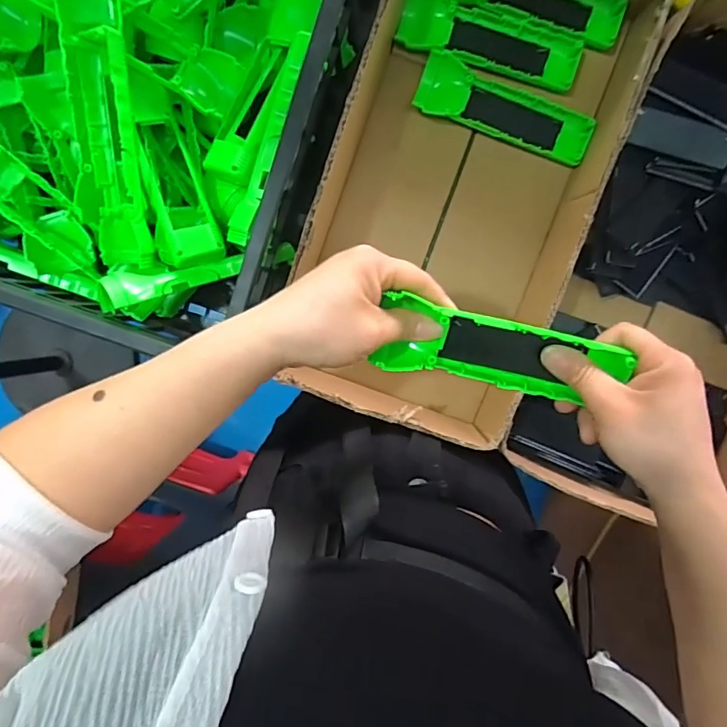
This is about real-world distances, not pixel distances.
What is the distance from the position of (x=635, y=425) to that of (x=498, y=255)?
0.803 feet

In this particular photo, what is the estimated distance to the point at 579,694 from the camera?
224 millimetres

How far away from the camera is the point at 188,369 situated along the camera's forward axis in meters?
0.264

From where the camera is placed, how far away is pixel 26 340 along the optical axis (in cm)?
129.7

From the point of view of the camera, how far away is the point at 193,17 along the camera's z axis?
0.386 m

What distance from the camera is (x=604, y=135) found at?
415 millimetres

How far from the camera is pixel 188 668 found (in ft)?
0.504

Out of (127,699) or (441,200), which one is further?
(441,200)

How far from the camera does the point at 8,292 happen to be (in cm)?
37.0

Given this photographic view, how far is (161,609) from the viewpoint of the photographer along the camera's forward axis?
18.7 cm

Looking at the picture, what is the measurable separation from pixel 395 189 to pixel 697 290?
0.299m

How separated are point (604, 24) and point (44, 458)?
537mm

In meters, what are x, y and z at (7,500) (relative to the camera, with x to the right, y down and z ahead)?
(-0.177, 0.068, 0.244)

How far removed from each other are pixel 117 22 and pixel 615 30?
1.321 feet

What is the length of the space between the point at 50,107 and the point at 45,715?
1.326 ft

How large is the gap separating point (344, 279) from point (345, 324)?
0.026 metres

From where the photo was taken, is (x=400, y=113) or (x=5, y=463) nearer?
(x=5, y=463)

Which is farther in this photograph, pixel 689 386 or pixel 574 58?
pixel 574 58

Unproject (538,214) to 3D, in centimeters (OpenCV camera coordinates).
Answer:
(16.7, -14.2, 46.5)

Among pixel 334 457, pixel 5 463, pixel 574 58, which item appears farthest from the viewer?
pixel 574 58

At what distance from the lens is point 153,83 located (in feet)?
1.251

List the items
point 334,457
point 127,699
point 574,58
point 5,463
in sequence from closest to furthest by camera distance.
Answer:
point 127,699 < point 5,463 < point 334,457 < point 574,58

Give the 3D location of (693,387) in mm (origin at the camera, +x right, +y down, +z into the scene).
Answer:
(184, 13, 273)
